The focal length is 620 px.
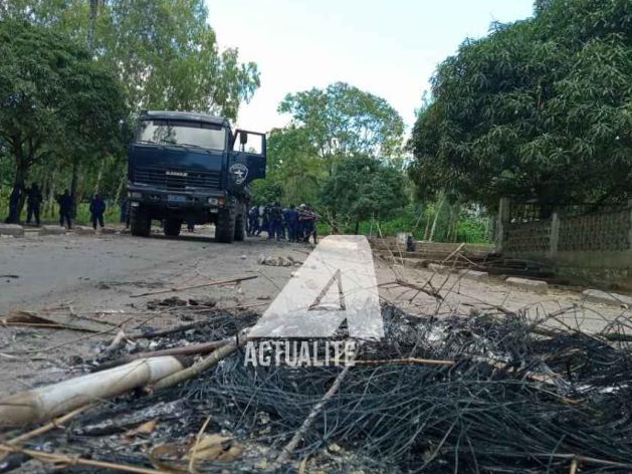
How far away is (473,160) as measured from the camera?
15.2 metres

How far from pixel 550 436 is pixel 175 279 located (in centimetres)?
586

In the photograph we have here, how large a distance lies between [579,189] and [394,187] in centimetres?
1757

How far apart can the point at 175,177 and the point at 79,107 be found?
7.06 m

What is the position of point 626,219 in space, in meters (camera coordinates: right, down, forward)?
(7.33, -0.41, 15.01)

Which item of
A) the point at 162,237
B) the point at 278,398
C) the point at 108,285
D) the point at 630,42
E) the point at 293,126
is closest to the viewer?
the point at 278,398

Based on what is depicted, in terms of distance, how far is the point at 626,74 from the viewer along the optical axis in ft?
43.1

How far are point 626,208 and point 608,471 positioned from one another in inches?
561

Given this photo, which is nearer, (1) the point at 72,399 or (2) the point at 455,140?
(1) the point at 72,399

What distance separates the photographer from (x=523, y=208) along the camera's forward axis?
67.6ft

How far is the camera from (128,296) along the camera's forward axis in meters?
6.03

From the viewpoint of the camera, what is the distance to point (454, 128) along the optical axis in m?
15.8

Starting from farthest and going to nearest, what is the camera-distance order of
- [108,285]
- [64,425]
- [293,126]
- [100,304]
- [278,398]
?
[293,126], [108,285], [100,304], [278,398], [64,425]

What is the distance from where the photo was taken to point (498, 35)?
16394 mm

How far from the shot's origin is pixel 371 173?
35.7 meters

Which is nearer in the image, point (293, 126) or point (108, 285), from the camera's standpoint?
point (108, 285)

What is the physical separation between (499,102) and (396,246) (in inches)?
432

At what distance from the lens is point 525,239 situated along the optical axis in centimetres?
1962

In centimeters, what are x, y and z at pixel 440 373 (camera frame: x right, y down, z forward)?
(60, 66, 302)

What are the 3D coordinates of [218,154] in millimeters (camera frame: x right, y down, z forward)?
(-2406, -2040, 15273)

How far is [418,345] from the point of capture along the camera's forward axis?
343 cm

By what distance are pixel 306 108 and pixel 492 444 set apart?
47085 mm
